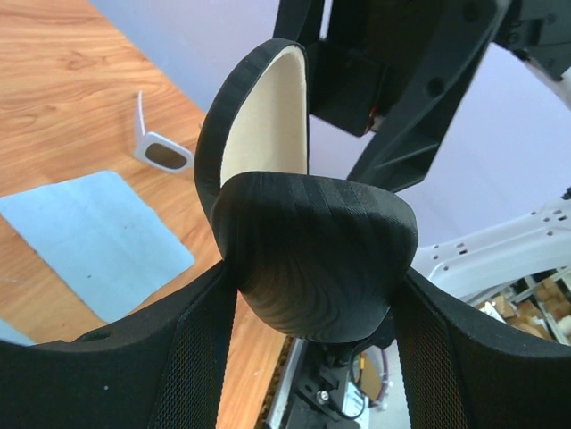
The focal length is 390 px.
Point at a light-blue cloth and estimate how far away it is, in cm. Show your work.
Pixel: (84, 221)
Edge pixels: (51, 185), (153, 292)
Apparent size = √((153 − 51)² + (292 − 185)²) = 148 px
Actual size ≈ 14.0 cm
Depth = focal length × actual size / apparent size = 390 × 14.0 / 148 = 36.9 cm
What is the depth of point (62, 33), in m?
0.521
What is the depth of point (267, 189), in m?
0.087
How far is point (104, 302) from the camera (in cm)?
32.7
